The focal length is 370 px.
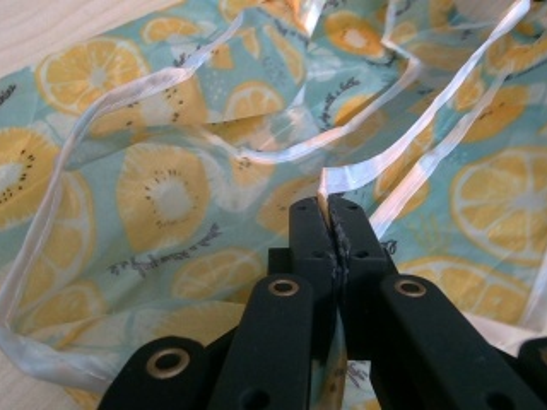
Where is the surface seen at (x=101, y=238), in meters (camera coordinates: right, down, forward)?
(-0.077, 0.015, 0.170)

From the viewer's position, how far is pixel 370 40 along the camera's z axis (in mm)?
259

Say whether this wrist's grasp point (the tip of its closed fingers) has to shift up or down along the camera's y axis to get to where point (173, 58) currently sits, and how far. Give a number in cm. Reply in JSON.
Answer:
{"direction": "up", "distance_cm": 8.6}

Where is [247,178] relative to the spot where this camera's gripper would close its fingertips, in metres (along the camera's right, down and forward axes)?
(-0.029, -0.022, 0.087)

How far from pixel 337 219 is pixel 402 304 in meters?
0.034

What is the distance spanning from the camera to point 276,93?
225mm

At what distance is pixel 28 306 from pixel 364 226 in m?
0.141

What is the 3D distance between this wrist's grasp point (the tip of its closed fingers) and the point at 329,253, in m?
0.032

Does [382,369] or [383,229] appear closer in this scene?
[382,369]

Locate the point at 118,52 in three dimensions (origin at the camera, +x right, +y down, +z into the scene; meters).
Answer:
(-0.079, -0.079, 0.194)

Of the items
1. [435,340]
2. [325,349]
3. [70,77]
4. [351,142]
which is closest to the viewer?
[435,340]

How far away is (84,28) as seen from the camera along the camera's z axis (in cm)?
21.8

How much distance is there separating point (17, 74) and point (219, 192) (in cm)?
10.9

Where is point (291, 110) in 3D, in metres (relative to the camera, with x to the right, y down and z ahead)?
(0.011, -0.058, 0.227)

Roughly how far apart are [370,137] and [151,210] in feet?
0.428

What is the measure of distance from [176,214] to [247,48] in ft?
0.356

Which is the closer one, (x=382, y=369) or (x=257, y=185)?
(x=382, y=369)

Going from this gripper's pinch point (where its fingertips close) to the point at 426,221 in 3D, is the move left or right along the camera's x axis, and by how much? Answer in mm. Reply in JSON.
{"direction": "right", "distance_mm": 74}

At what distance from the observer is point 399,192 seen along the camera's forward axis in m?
0.209

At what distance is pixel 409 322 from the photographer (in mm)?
60

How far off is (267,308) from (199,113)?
0.529ft

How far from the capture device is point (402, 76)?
0.817 ft

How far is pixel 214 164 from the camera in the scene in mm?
196

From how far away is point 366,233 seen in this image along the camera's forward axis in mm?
87

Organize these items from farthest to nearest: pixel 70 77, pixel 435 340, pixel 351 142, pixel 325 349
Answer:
1. pixel 351 142
2. pixel 70 77
3. pixel 325 349
4. pixel 435 340

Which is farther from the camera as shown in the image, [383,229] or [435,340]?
[383,229]

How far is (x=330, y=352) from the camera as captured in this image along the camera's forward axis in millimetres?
82
